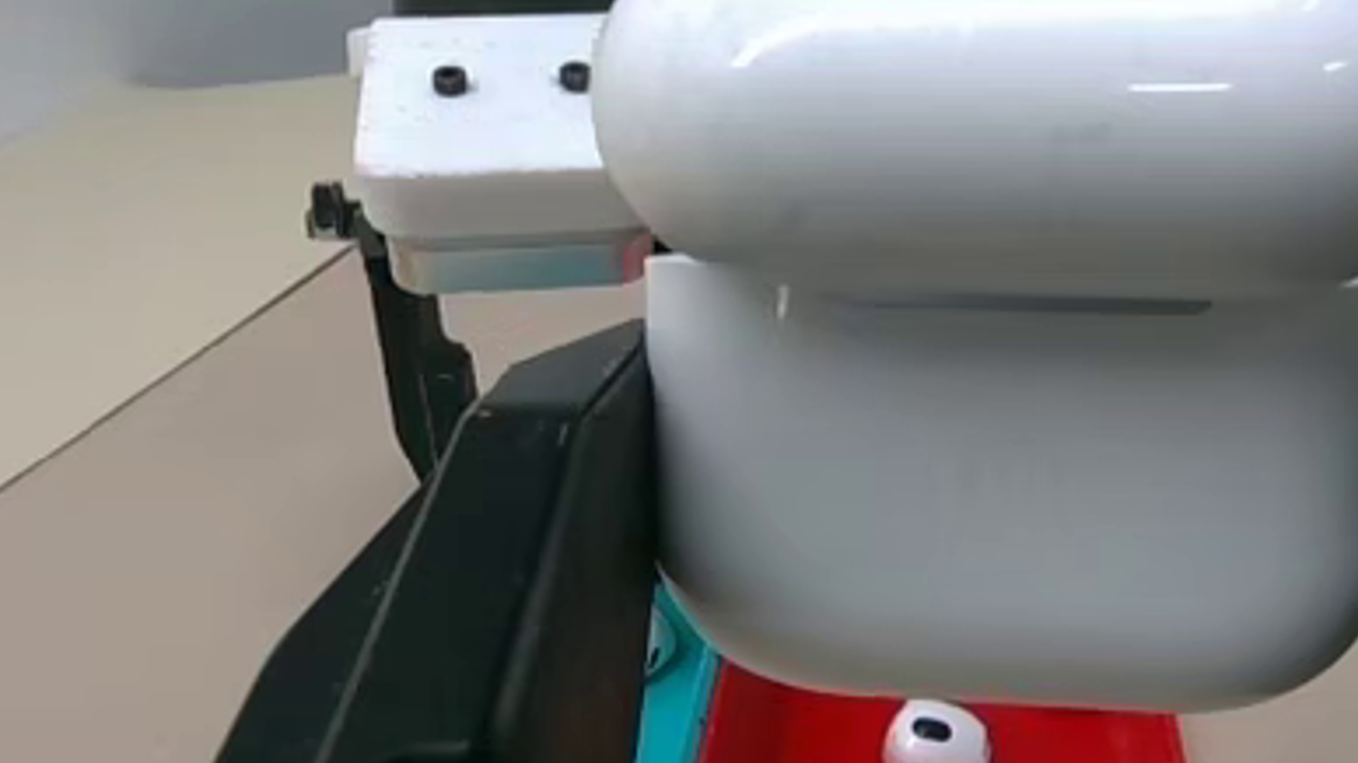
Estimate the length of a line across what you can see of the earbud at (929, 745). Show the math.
Actual size ~ 1.7 cm
Opposite edges: (887, 745), (988, 745)
Apparent size = 988 - 887 = 101 px
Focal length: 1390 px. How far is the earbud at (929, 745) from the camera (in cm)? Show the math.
Distance from the camera = focal length * actual size / apparent size = 1390 * 1.7 / 101 = 23.4 cm
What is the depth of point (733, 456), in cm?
9.0
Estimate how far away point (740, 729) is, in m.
0.223
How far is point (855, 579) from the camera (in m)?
0.090
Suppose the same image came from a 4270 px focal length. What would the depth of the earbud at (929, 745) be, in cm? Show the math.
Distance from the camera = focal length * actual size / apparent size = 4270 * 1.7 / 101 = 71.9 cm
